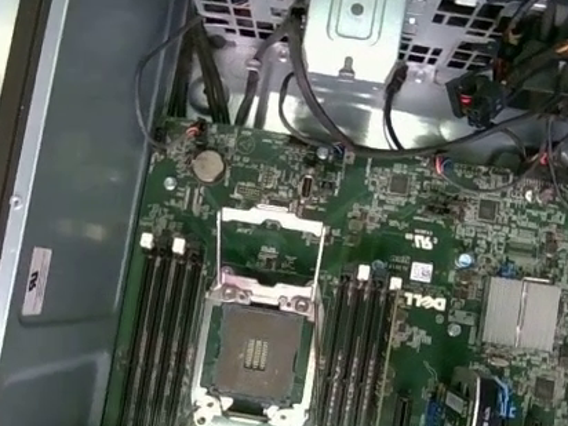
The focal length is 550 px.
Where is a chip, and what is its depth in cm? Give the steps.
Location: (255, 363)
Endpoints: (250, 400), (264, 309)
Size in the image = √((264 − 250)² + (400 − 309)²) = 92 px
Actual size ≈ 5.8 cm
Distance from the camera = focal length × actual size ÷ size in the image = 550 × 5.8 ÷ 92 = 34.7 cm
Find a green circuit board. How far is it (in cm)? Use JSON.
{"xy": [448, 244], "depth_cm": 34.9}
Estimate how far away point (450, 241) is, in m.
0.35
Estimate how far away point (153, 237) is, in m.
0.34
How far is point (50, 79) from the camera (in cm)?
20.6
